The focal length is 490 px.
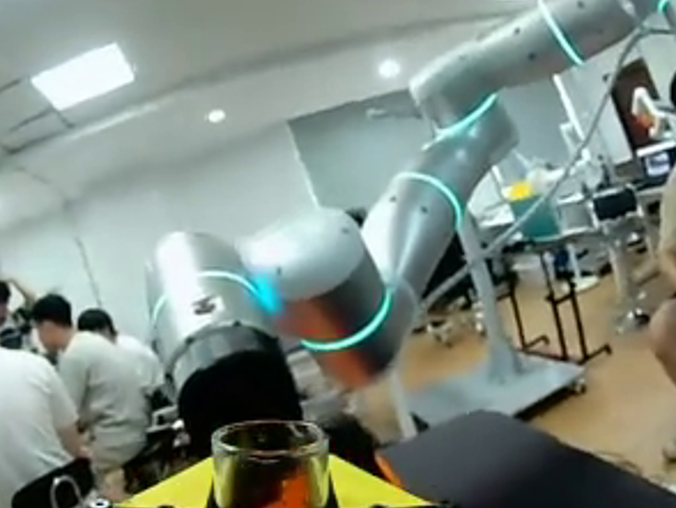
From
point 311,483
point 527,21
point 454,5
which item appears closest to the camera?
point 311,483

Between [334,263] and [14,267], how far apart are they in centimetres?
553.7

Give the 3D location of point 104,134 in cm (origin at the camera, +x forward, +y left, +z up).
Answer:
(362.4, 189.4, 101.8)

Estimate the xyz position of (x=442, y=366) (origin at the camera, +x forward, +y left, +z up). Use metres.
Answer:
(3.378, -0.760, -0.791)

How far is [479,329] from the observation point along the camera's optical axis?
12.784ft

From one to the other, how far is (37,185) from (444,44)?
13.939 ft

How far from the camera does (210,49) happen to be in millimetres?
3205

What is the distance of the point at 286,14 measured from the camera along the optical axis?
3131mm

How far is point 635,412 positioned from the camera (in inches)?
68.62

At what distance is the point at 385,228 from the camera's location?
21.61 inches

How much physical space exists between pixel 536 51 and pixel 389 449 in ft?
1.968

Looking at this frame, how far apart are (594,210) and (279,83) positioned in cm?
280.7

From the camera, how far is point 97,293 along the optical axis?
483.9cm

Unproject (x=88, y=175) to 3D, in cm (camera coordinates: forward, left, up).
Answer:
(449.4, 252.2, 83.4)

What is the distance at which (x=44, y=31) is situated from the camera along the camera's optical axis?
6.696ft

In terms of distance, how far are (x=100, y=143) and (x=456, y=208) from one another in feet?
13.018

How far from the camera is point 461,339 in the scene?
388.9cm

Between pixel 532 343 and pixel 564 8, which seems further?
pixel 532 343

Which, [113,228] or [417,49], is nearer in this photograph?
[417,49]

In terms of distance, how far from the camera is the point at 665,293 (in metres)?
2.939

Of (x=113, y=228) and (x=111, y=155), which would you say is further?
(x=113, y=228)

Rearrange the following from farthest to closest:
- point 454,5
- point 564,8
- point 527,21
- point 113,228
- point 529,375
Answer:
1. point 113,228
2. point 454,5
3. point 529,375
4. point 527,21
5. point 564,8

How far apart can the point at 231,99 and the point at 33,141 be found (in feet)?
5.744
